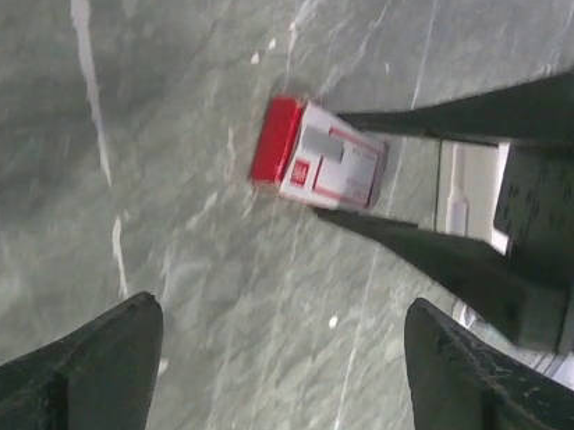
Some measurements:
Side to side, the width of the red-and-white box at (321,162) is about 3.8 cm.
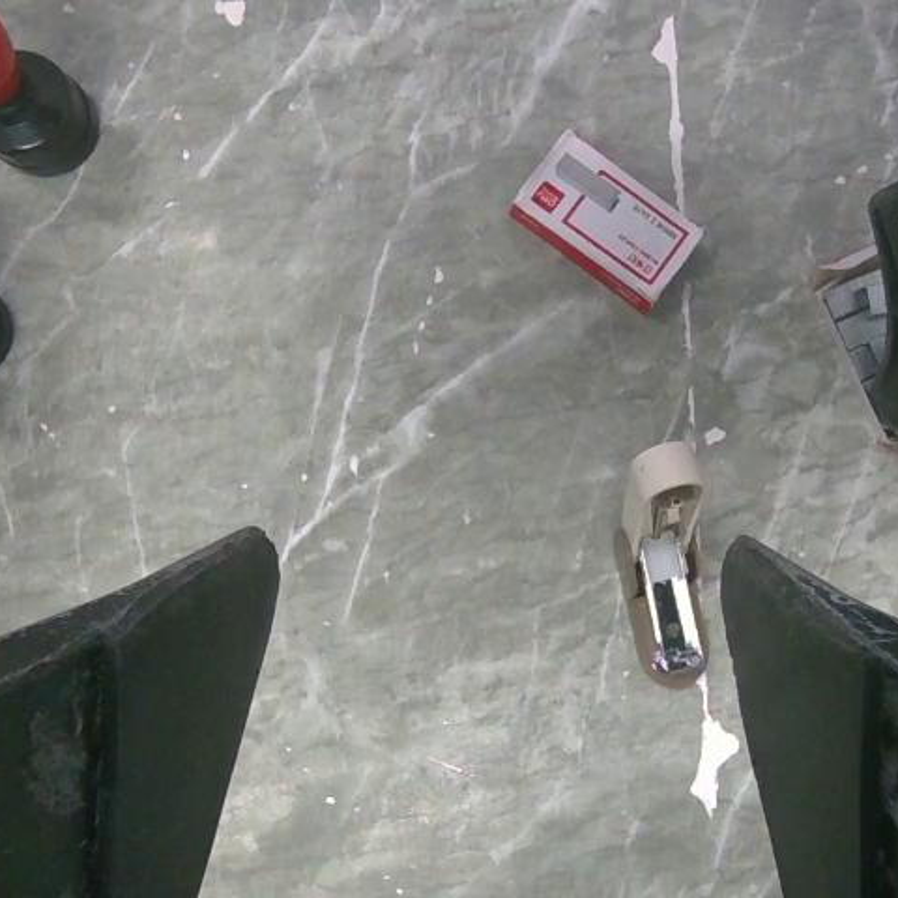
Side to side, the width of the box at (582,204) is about 4.0 cm.
